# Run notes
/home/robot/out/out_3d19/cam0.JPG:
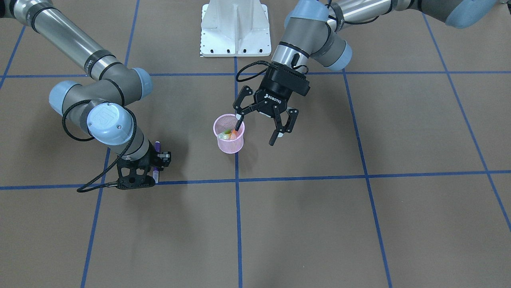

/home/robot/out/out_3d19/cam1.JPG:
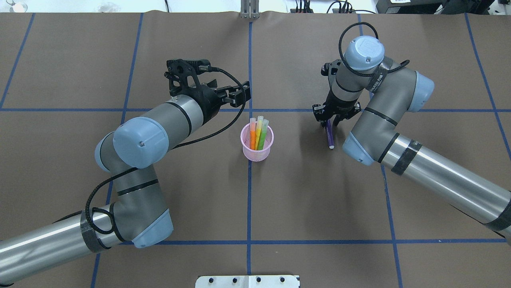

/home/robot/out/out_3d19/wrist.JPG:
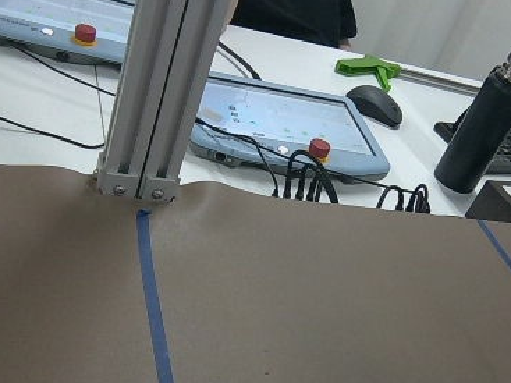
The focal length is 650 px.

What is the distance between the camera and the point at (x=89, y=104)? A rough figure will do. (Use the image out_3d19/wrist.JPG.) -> 88 cm
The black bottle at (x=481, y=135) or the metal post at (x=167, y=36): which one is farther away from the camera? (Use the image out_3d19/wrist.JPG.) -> The black bottle
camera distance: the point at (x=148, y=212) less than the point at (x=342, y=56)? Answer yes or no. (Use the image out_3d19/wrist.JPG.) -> Yes
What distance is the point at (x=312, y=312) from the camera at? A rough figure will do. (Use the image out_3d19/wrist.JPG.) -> 53 cm
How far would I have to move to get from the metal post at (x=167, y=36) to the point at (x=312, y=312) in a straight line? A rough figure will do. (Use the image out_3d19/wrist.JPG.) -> 24 cm
